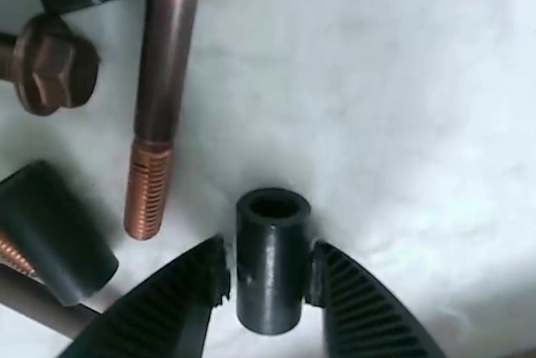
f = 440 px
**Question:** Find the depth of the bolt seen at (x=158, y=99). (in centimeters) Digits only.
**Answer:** 9.9

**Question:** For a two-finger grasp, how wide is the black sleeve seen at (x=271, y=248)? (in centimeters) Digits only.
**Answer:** 1.9

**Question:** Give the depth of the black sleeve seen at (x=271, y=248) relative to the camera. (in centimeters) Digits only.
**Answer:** 10.9

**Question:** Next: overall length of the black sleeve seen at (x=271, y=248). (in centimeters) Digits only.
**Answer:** 4.0

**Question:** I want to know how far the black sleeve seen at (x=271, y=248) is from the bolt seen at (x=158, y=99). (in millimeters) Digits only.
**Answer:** 44

